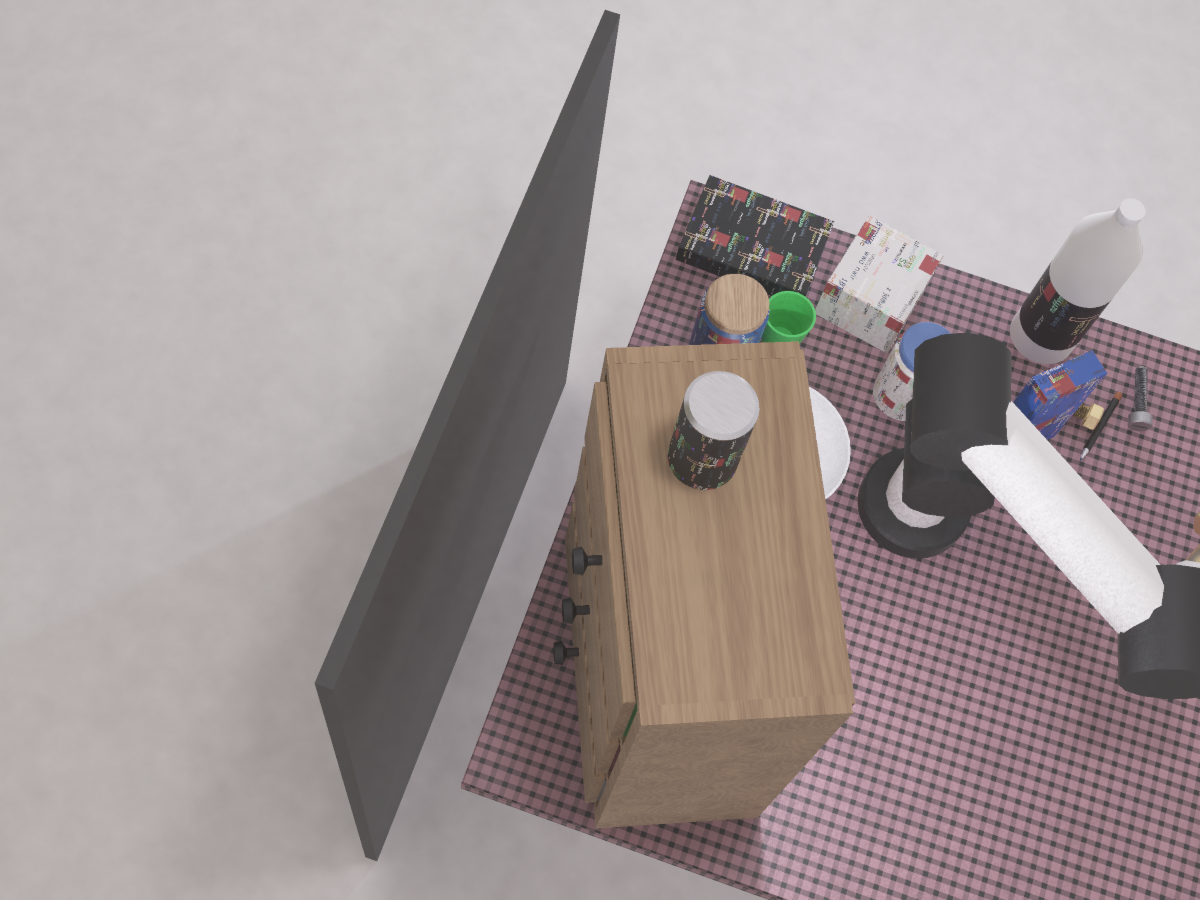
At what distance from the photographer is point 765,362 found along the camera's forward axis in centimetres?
154.1

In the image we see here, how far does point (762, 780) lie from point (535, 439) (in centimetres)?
114.3

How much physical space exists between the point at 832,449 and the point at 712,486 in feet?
1.885

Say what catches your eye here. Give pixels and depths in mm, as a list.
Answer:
- pen (1101, 424): 2079 mm
- box (878, 283): 2049 mm

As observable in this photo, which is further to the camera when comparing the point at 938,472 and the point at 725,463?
the point at 938,472

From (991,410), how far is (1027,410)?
268 mm

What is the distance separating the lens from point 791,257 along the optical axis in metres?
2.113

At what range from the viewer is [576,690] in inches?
73.52

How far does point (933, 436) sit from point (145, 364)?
1.627 m

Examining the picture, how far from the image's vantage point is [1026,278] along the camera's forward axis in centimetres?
306.0

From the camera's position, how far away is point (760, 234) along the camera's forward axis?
212.3 centimetres

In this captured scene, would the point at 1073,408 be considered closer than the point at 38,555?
Yes

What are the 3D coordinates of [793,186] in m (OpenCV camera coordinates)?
(0.374, -0.510, 3.099)

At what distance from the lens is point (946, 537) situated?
1969mm

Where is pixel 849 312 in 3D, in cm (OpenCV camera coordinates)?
(32.3, -17.8, 207.4)

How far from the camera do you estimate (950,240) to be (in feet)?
10.104

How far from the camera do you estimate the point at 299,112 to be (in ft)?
10.077

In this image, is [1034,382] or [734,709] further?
[1034,382]
